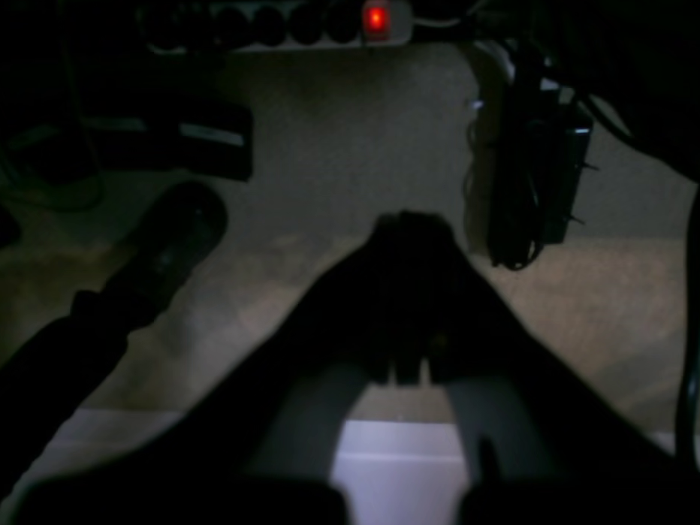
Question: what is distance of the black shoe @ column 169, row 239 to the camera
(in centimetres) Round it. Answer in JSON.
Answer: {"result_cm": 74}

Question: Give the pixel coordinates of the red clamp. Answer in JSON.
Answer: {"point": null}

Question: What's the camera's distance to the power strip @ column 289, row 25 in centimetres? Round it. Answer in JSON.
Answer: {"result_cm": 46}

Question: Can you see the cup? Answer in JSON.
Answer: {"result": false}

